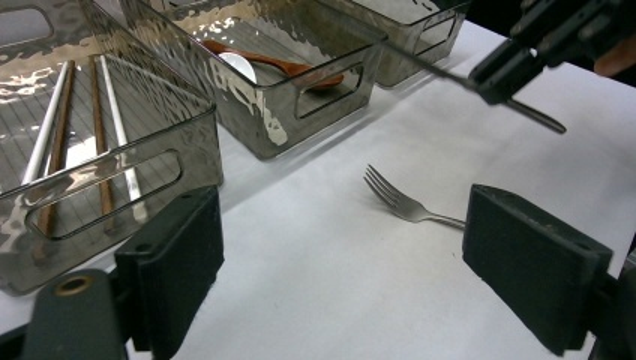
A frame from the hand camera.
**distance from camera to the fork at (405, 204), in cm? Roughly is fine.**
Roughly 27 cm from the viewpoint.

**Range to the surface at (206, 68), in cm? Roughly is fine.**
The camera is 28 cm from the surface at (206, 68).

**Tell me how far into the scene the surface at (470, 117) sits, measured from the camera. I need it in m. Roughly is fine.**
The depth is 0.37 m.

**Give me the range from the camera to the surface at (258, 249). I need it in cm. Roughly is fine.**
About 23 cm.

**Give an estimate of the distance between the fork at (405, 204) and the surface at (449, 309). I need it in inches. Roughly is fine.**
I'd say 3 in.

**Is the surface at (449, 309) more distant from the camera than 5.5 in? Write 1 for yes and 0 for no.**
1

